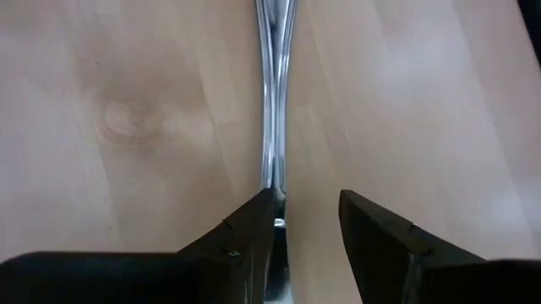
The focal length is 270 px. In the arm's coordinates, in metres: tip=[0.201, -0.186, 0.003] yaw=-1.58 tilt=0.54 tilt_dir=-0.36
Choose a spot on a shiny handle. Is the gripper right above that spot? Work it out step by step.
Shiny handle: pixel (274, 100)
Spot straight below the gripper: (293, 202)
Offset right in the picture ~ -0.009 m
Offset up in the picture ~ 0.042 m
Picture right, in the arm's axes = (cos(yaw), sin(yaw)) = (cos(-1.58), sin(-1.58)) = (-0.009, -1.000)
Picture up, in the arm's axes = (-sin(yaw), cos(yaw)) = (1.000, -0.009)
Move = offset right * picture right + offset up * picture up = -0.009 * (-0.009, -1.000) + 0.042 * (1.000, -0.009) = (0.042, 0.009) m
Target = tip + move = (0.201, -0.186) + (0.042, 0.009) = (0.243, -0.177) m
Length of the move = sqrt(0.042**2 + 0.009**2) = 0.043 m
Lined up (within 0.02 m)? 0.043 >= 0.02, so no
